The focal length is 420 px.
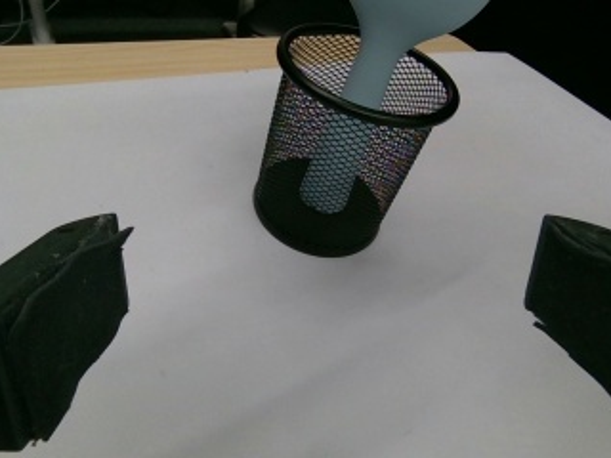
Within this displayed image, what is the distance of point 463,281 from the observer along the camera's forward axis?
259 mm

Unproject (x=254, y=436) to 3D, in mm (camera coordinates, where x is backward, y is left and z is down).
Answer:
(-171, 21, 86)

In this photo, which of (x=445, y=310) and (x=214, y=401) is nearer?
(x=214, y=401)

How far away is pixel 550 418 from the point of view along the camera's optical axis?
0.690ft

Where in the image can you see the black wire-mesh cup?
[354,163]

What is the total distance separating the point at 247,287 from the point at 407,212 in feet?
0.430

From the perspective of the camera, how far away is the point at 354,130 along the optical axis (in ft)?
0.586

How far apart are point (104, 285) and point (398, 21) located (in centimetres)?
15.8

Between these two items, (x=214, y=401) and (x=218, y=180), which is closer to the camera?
(x=214, y=401)

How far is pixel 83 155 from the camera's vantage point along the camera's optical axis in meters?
0.252

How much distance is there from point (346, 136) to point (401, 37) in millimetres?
49

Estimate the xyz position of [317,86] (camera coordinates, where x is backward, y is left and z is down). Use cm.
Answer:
(-17.4, -0.5, -6.0)

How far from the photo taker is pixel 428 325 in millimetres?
230

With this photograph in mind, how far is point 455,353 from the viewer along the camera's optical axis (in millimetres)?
222

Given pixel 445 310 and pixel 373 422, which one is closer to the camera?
pixel 373 422

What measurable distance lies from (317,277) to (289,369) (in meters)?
0.057

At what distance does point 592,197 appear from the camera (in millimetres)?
364

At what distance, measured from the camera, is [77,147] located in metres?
0.255
